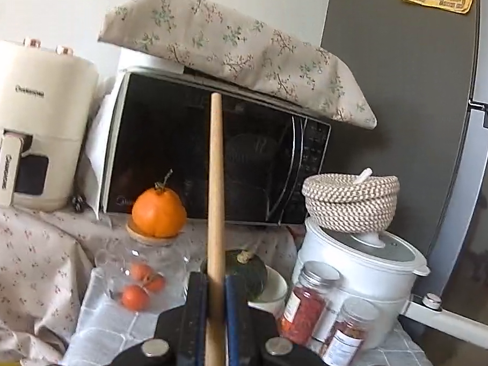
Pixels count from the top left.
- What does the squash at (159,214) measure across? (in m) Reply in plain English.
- Around 0.076m across.
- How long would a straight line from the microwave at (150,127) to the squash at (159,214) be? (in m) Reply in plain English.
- Estimated: 0.154m.
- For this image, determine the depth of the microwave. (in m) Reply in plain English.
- About 0.523m from the camera.
